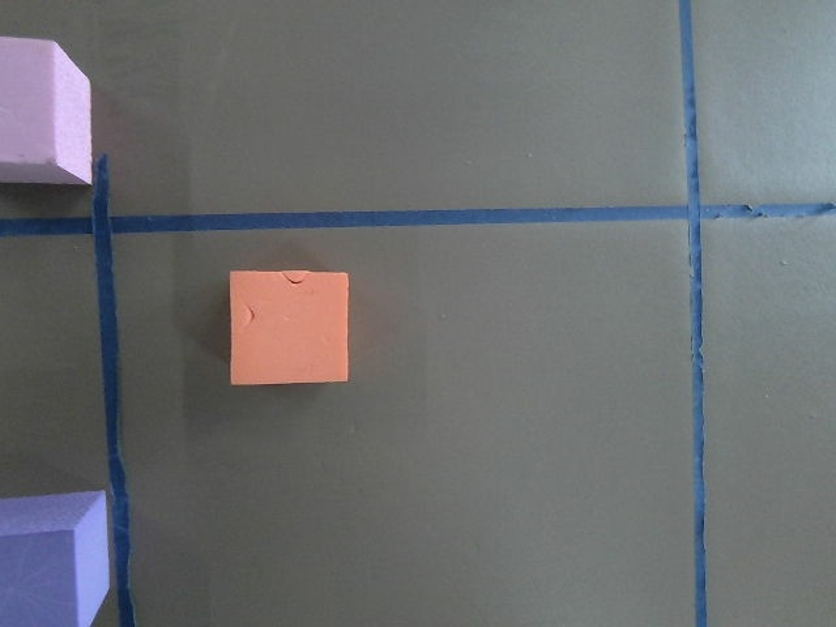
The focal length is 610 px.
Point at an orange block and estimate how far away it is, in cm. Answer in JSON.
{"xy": [289, 312], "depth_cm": 31.7}
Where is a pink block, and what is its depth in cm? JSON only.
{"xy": [45, 92], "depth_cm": 28.7}
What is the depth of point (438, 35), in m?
0.39
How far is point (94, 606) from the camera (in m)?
0.32
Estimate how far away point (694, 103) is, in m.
0.44
